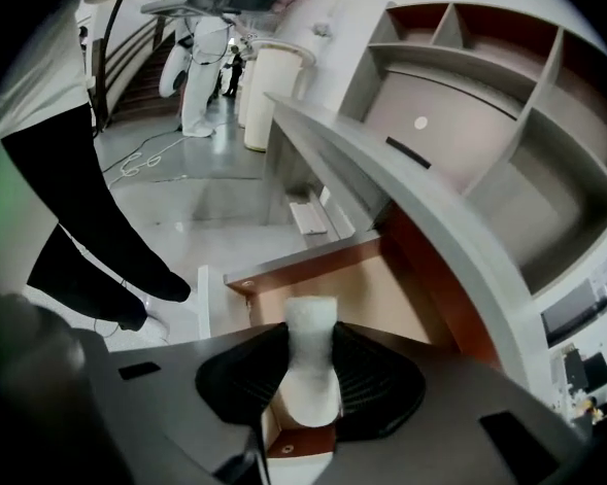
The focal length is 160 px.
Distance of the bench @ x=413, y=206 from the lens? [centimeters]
8.6
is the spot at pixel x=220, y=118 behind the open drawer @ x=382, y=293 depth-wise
Yes
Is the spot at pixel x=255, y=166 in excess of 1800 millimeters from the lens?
No
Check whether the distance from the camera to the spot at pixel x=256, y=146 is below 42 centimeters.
No
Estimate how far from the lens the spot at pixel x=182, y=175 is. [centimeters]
63.2
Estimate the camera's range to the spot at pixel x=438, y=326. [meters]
0.136
